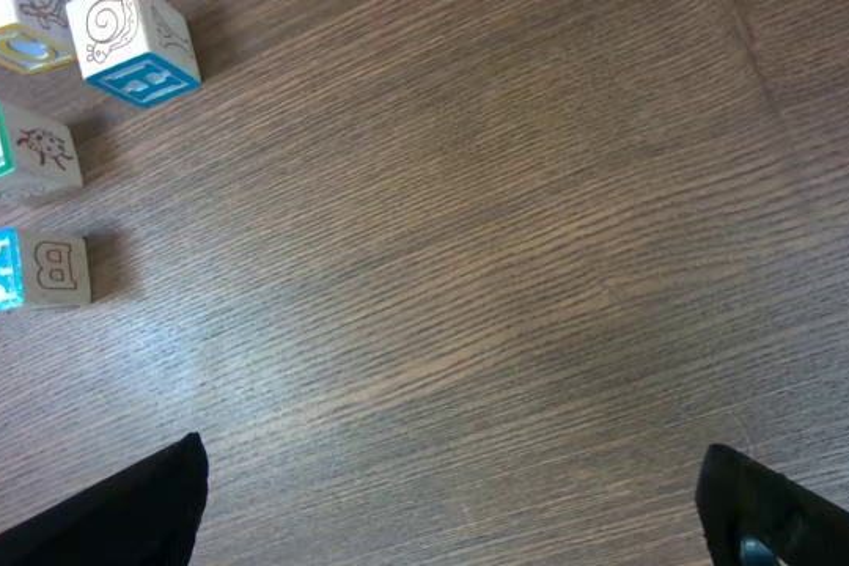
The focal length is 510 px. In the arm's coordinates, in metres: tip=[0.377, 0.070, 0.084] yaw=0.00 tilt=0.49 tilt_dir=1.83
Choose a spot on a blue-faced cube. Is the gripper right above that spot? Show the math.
Blue-faced cube: at (131, 32)
Spot straight below the gripper: (487, 389)
Gap right in the image ≈ -0.129 m
Gap up in the image ≈ 0.129 m
Image right, in the arm's axes = (cos(yaw), sin(yaw)) = (cos(0.00), sin(0.00)) = (1.000, 0.000)
Image up, in the arm's axes = (-sin(yaw), cos(yaw)) = (0.000, 1.000)
Move = gap right * image right + gap up * image up = -0.129 * (1.000, 0.000) + 0.129 * (0.000, 1.000) = (-0.129, 0.129) m
Goal = tip + move = (0.377, 0.070) + (-0.129, 0.129) = (0.248, 0.199) m
Length of the move = sqrt((-0.129)^2 + 0.129^2) = 0.182 m
Lined up (within 0.02 m)? 0.182 >= 0.02, so no
